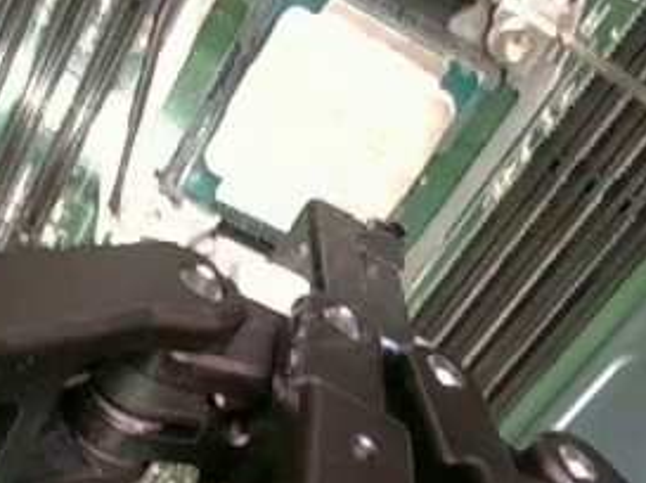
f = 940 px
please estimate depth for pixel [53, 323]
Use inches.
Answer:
roughly 3.6 in
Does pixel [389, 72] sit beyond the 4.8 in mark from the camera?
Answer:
yes
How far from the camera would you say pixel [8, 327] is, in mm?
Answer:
roughly 86 mm
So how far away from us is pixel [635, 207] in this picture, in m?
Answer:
roughly 0.215 m
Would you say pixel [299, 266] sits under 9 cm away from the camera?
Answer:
no
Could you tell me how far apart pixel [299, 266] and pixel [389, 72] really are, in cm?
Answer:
roughly 5.7 cm
